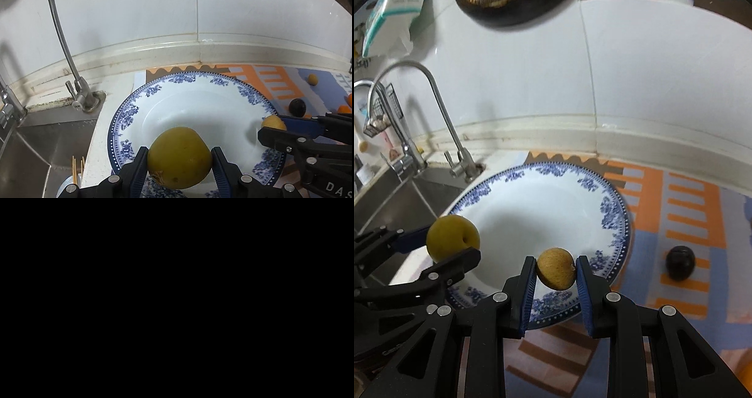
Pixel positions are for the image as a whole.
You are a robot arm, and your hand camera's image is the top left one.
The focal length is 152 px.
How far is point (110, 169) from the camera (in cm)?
15.2
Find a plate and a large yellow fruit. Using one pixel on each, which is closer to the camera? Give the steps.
Plate: at (252, 94), depth ≈ 21.1 cm
Large yellow fruit: at (179, 158), depth ≈ 9.4 cm
Depths: 9.4 < 21.1
Closer: large yellow fruit
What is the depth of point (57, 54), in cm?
25.3
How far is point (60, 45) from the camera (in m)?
0.241
